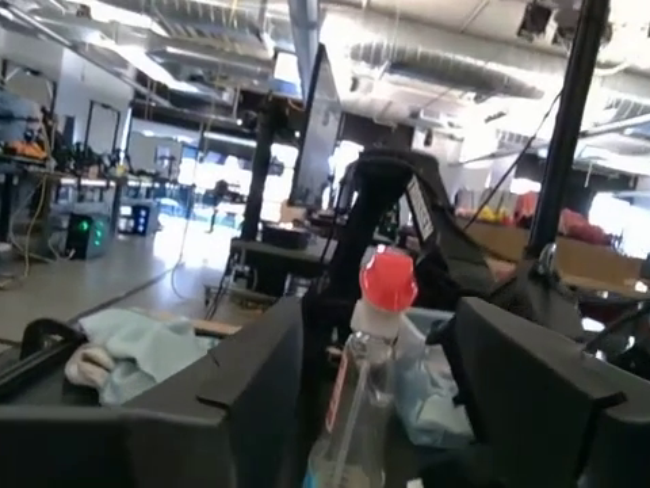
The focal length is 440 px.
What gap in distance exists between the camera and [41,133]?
3.951 m

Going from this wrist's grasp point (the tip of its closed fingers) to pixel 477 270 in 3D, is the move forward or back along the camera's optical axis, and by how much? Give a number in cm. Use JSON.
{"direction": "forward", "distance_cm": 35.2}

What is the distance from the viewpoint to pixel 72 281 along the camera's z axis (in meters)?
3.818

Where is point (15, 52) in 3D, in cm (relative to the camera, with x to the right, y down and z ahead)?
(-314.1, -194.6, 454.3)

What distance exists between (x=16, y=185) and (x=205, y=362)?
4.817 metres

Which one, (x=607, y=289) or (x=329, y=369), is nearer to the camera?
(x=329, y=369)

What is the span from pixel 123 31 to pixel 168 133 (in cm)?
116.2

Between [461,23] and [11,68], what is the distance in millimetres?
4433

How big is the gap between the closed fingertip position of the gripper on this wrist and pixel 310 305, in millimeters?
654

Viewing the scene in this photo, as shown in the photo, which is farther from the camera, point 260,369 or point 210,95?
point 210,95

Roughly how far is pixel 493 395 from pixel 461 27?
4567 mm

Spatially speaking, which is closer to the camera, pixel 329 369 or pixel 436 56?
pixel 329 369

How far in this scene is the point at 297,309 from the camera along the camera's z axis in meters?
0.096

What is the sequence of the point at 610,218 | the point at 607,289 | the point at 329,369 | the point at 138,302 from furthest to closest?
the point at 610,218 > the point at 138,302 > the point at 607,289 > the point at 329,369

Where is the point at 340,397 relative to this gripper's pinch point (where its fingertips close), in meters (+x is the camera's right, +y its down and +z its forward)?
(-0.004, 0.077, 0.166)

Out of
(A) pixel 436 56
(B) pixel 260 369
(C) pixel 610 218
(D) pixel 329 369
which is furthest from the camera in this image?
(C) pixel 610 218

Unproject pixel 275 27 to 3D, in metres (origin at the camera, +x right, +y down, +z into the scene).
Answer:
(-0.491, -2.159, 4.407)

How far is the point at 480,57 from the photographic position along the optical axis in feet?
13.302

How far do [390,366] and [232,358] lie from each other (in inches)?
8.86

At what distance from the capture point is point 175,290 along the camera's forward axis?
4.123 m

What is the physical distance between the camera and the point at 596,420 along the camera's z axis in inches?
2.21

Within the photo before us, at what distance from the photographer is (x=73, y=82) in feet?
16.527

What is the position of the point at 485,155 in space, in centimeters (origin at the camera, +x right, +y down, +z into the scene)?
(191.6, -105.6, 516.6)

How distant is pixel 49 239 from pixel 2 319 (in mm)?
1744

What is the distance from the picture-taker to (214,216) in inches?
200.93

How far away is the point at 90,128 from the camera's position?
5.092 m

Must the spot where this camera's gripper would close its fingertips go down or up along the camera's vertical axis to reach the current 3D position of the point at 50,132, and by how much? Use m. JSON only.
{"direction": "up", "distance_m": 1.025}
